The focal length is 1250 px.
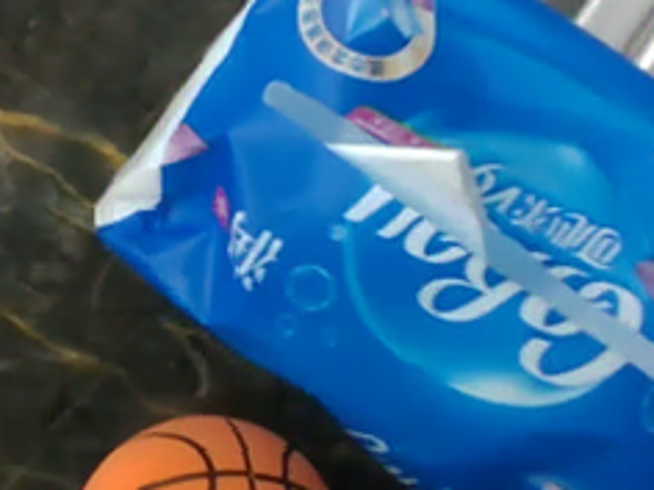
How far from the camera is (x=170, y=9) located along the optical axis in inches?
11.77

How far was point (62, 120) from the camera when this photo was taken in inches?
11.72

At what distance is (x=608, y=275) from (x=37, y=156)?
0.14 metres

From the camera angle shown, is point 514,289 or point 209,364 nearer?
point 514,289

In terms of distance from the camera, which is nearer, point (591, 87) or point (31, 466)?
point (591, 87)

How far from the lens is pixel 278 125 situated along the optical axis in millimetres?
249

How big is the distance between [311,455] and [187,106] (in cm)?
9.4

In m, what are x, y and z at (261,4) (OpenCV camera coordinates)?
(-0.013, -0.049, 0.255)

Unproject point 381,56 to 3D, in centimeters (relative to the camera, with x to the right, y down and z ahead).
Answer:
(1.1, -3.8, 25.1)

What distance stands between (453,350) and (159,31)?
0.356 feet

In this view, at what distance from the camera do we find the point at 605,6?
12.02 inches

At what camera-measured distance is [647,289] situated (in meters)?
0.25

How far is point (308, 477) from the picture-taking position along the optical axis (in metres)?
0.26

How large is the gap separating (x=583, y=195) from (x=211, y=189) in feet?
0.24

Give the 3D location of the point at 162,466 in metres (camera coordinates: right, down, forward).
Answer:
(-0.033, 0.045, 0.253)

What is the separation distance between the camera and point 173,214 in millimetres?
261

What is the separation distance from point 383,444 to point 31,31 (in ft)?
0.42

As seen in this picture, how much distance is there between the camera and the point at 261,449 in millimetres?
260

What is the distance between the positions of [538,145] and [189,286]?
7.7 cm

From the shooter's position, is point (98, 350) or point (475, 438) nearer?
point (475, 438)

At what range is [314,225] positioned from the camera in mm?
248
